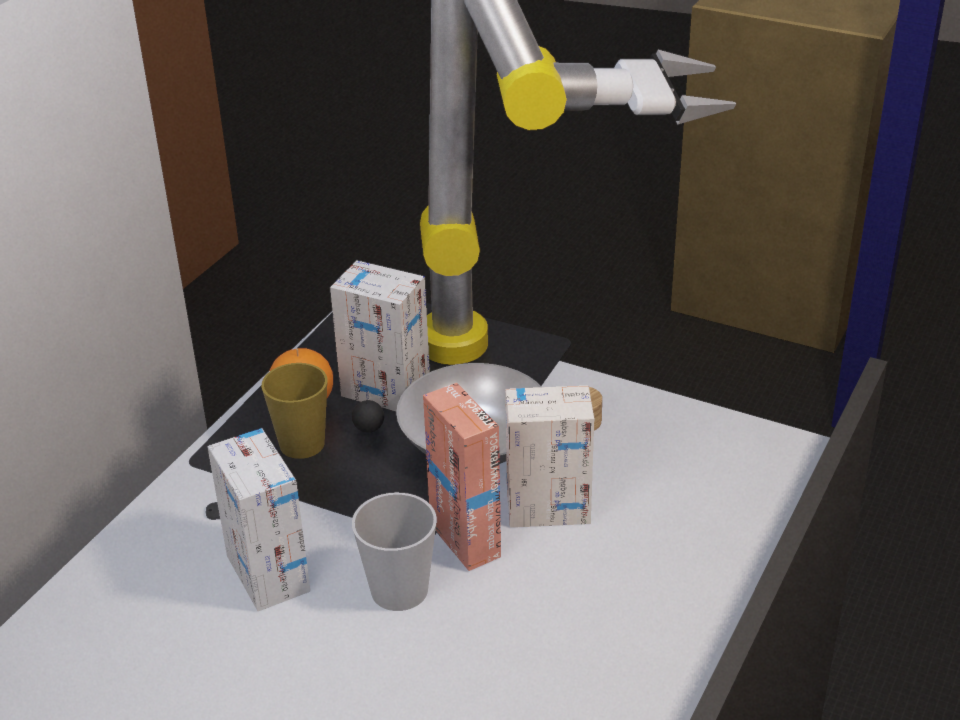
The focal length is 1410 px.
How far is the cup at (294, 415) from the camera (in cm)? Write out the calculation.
Physical size ≈ 11.2 cm
Endpoints: (294, 363), (294, 457)
Apparent size = 457 - 363 = 94 px
Depth = focal length × physical size / apparent size = 1410 × 11.2 / 94 = 168.0 cm
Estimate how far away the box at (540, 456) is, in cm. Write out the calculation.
Physical size ≈ 9.3 cm
Endpoints: (506, 457), (592, 455)
Apparent size = √((592 - 506)² + (457 - 455)²) = 86 px
Depth = focal length × physical size / apparent size = 1410 × 9.3 / 86 = 152.5 cm
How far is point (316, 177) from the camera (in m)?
3.844
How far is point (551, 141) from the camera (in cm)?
398.3
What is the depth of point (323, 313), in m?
3.314
